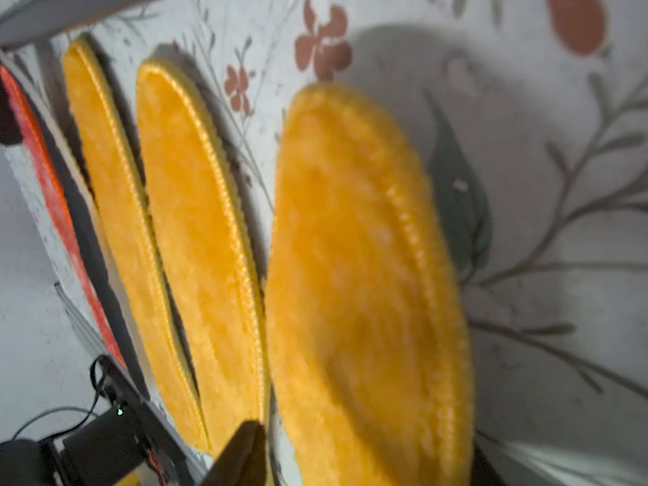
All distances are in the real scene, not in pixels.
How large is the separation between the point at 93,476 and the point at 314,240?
0.418 m

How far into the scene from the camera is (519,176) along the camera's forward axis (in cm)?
6.3

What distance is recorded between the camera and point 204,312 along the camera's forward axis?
6.65 inches

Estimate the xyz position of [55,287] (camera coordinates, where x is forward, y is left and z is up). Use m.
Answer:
(0.652, 0.413, -0.061)

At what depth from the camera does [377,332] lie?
0.080 meters

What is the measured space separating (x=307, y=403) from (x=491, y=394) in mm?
56

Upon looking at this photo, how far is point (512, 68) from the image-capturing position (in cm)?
5.7

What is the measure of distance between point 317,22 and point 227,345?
4.76 inches

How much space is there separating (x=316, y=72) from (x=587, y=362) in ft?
0.242

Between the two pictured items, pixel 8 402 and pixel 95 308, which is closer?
pixel 95 308

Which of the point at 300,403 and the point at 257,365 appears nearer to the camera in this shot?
the point at 300,403

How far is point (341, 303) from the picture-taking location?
0.088 metres

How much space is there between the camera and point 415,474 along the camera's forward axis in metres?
0.080

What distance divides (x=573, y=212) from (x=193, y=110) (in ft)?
0.336

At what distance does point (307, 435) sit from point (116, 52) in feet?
0.496

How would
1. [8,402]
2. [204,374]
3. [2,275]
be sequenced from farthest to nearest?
[8,402], [2,275], [204,374]

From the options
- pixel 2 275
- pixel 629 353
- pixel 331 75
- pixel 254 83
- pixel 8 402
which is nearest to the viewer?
pixel 629 353

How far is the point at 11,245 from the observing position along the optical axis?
0.603 meters

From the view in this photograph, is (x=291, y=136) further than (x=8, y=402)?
No

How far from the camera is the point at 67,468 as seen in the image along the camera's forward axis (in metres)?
0.384

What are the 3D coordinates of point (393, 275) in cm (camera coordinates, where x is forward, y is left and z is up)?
(7.0, -1.3, -0.5)

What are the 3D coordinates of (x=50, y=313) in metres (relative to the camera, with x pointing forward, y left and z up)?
(0.659, 0.422, -0.101)

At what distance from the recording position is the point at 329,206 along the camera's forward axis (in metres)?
0.079
